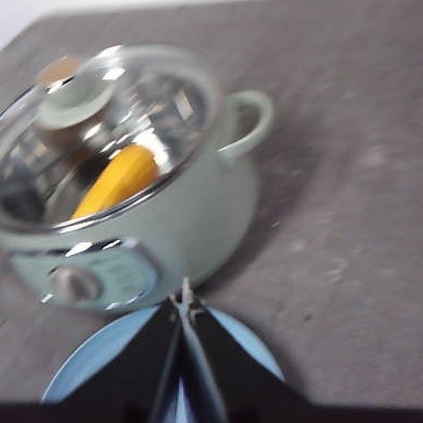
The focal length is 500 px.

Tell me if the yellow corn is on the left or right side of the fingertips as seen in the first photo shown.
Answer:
left
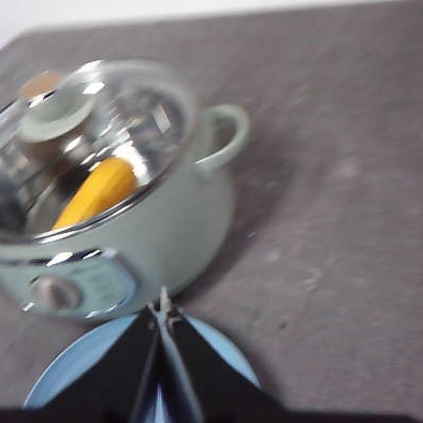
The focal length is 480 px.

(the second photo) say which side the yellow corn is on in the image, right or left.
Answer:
left
